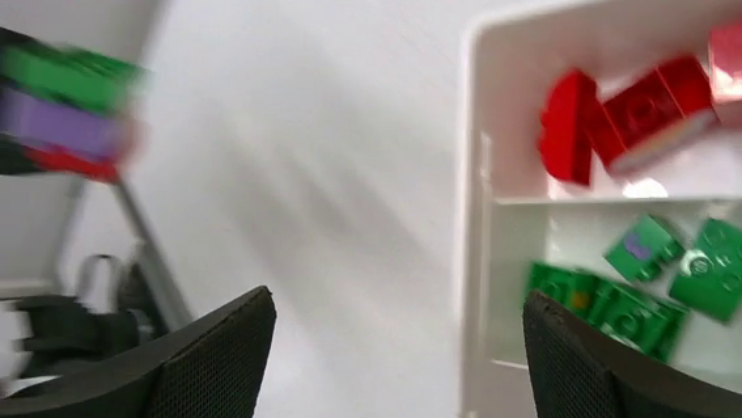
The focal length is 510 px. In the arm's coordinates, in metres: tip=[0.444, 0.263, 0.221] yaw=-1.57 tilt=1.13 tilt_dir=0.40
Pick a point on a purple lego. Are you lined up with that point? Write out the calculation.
Purple lego: at (42, 123)
Spot straight below the gripper: (602, 297)
Error right in the image ≈ -0.127 m
Error up in the image ≈ 0.063 m
Image right, in the arm's axes = (cos(yaw), sin(yaw)) = (cos(-1.57), sin(-1.57)) = (0.001, -1.000)
Image up, in the arm's axes = (-sin(yaw), cos(yaw)) = (1.000, 0.001)
Move = error right × image right + error up × image up = -0.127 × (0.001, -1.000) + 0.063 × (1.000, 0.001) = (0.063, 0.127) m
New position = tip + move = (0.444, 0.263) + (0.063, 0.127) = (0.507, 0.390) m
Distance to move = √(0.063² + 0.127²) = 0.142 m
Lined up (within 0.02 m)? 0.142 ≥ 0.02, so no
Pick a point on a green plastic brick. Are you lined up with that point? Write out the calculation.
Green plastic brick: at (728, 257)
Spot straight below the gripper: (602, 297)
Error right in the image ≈ 0.060 m
Error up in the image ≈ 0.020 m
Image right, in the arm's axes = (cos(yaw), sin(yaw)) = (cos(-1.57), sin(-1.57)) = (0.001, -1.000)
Image up, in the arm's axes = (-sin(yaw), cos(yaw)) = (1.000, 0.001)
Move = error right × image right + error up × image up = 0.060 × (0.001, -1.000) + 0.020 × (1.000, 0.001) = (0.020, -0.060) m
New position = tip + move = (0.444, 0.263) + (0.020, -0.060) = (0.464, 0.203) m
Distance to move = √(0.020² + (-0.060)²) = 0.063 m
Lined up (within 0.02 m)? 0.063 ≥ 0.02, so no
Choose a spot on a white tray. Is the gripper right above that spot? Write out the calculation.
White tray: at (740, 176)
Spot straight below the gripper: (602, 297)
Error right in the image ≈ 0.065 m
Error up in the image ≈ 0.063 m
Image right, in the arm's axes = (cos(yaw), sin(yaw)) = (cos(-1.57), sin(-1.57)) = (0.001, -1.000)
Image up, in the arm's axes = (-sin(yaw), cos(yaw)) = (1.000, 0.001)
Move = error right × image right + error up × image up = 0.065 × (0.001, -1.000) + 0.063 × (1.000, 0.001) = (0.063, -0.065) m
New position = tip + move = (0.444, 0.263) + (0.063, -0.065) = (0.507, 0.198) m
Distance to move = √(0.063² + (-0.065)²) = 0.091 m
Lined up (within 0.02 m)? 0.091 ≥ 0.02, so no
